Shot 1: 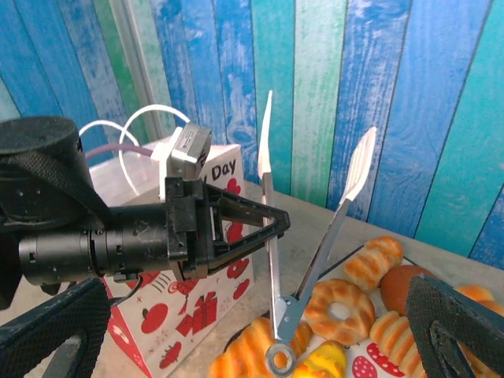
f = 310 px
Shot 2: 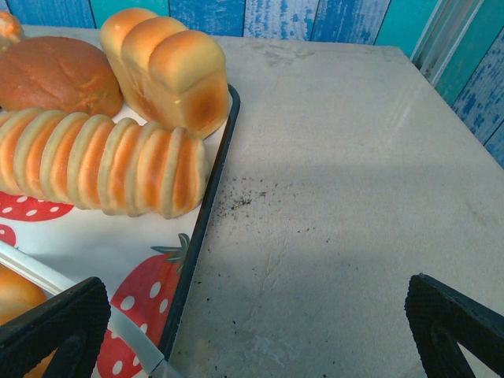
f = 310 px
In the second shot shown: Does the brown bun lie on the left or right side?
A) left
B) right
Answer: A
